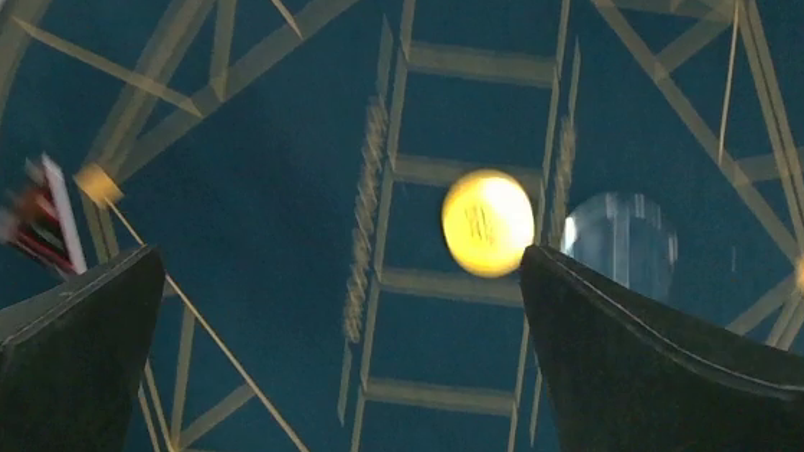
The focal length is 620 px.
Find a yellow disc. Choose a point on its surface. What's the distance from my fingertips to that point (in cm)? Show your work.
Where the fingertips would meet: pixel (344, 251), depth ≈ 14.9 cm
Yellow disc: pixel (488, 209), depth ≈ 34.7 cm
Ahead = object depth - fingertip depth = 34.7 - 14.9 = 19.8 cm
Right of the fingertips ≈ 7.7 cm
Down from the fingertips ≈ 0.1 cm
Straight-line distance = sqrt(ahead^2 + right^2 + down^2) = sqrt(19.8^2 + 7.7^2 + 0.1^2) = 21.2 cm
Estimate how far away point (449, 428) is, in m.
0.349
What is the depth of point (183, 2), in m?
0.347
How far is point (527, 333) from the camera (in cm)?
35.0
